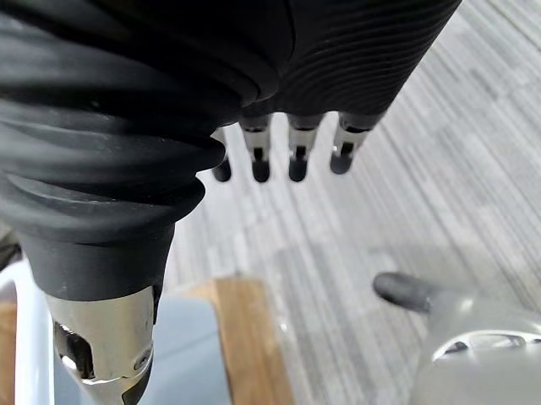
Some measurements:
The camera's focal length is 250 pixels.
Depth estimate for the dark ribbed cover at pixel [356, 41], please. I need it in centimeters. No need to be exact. 6 cm
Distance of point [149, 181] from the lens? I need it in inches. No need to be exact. 2 in
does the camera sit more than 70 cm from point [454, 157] no
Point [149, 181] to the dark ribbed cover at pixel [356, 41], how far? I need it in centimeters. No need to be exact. 6 cm
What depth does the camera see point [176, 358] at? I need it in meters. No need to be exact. 0.41 m
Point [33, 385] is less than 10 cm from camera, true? no
